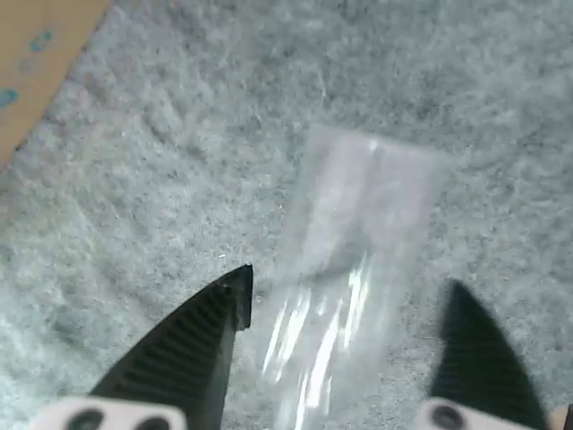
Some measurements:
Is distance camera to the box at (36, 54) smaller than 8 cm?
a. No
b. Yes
a. No
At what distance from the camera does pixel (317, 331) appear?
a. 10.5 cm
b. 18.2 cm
b. 18.2 cm
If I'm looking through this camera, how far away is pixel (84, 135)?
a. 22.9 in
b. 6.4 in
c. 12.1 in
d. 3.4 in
b. 6.4 in
